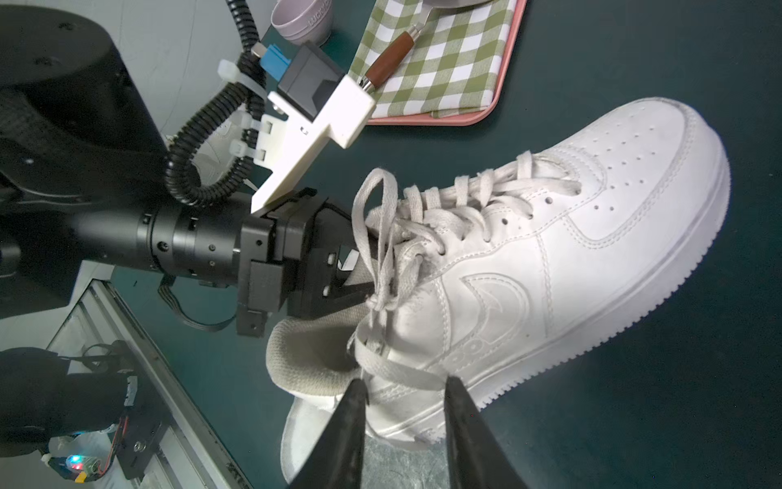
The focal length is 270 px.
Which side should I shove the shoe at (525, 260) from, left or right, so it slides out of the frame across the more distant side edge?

Right

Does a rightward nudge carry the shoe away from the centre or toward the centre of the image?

Away from the centre

